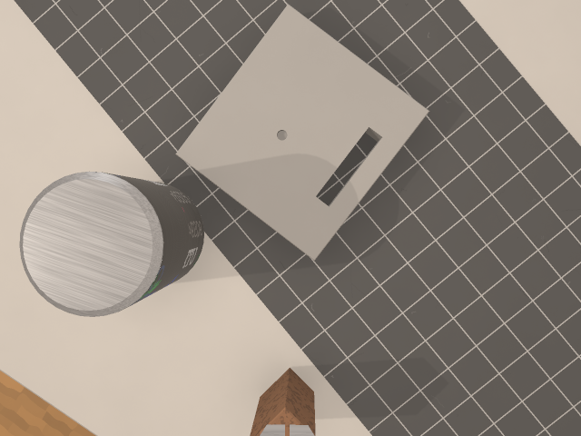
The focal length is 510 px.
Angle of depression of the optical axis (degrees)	88°
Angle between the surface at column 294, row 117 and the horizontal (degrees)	0°
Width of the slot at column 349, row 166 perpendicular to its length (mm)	11 mm
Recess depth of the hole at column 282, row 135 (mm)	4 mm
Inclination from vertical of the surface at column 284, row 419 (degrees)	90°
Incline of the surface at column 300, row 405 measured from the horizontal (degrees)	90°
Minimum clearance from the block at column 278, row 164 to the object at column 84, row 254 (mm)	19 mm
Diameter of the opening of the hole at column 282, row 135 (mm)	7 mm
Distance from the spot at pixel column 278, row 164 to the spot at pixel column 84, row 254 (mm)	137 mm
